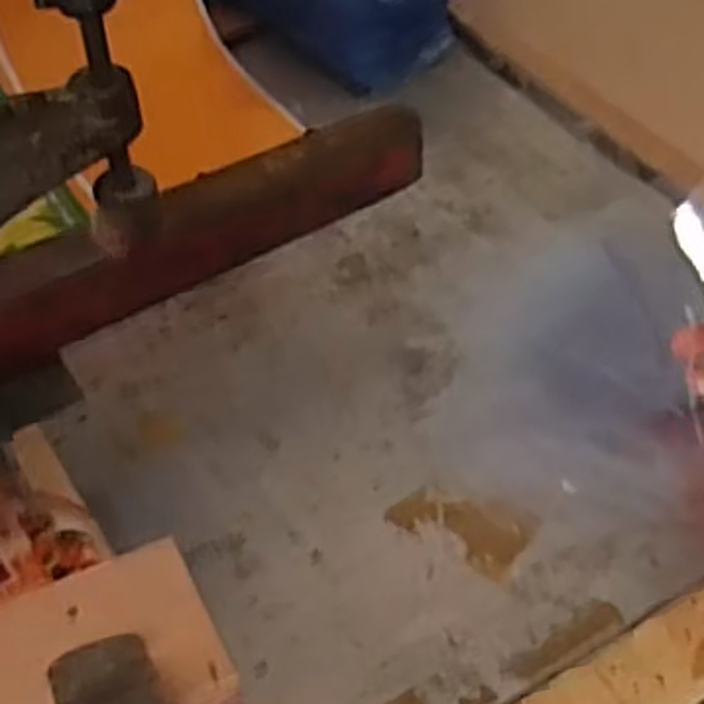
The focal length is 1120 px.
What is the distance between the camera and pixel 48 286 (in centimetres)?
40.3

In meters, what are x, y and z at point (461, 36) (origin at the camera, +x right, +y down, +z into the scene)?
(0.060, -0.176, 0.643)

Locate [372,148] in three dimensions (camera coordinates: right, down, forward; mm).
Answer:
(8, -81, 457)

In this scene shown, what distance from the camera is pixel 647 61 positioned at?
627 mm

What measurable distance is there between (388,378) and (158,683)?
18.0 centimetres

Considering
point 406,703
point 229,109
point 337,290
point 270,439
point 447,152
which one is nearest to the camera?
point 406,703

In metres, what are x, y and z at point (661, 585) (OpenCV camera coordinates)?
(0.110, 0.084, 0.405)

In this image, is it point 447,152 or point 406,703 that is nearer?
point 406,703

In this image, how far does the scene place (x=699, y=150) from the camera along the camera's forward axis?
0.57m

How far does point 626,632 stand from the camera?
394mm

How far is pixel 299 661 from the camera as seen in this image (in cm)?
38.5

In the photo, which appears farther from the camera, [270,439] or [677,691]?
[270,439]

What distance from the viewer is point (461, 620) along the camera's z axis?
397mm

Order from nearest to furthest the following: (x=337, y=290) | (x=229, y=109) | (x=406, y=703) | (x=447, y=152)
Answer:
(x=406, y=703), (x=337, y=290), (x=447, y=152), (x=229, y=109)

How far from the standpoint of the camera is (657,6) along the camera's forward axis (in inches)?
26.09

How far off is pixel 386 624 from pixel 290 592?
37mm

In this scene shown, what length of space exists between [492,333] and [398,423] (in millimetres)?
65

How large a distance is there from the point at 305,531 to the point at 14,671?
12.4 centimetres

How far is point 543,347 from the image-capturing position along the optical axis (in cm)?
47.9

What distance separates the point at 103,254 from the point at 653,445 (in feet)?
0.73

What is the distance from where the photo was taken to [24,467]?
0.44 m

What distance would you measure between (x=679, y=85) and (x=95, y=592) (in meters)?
0.42
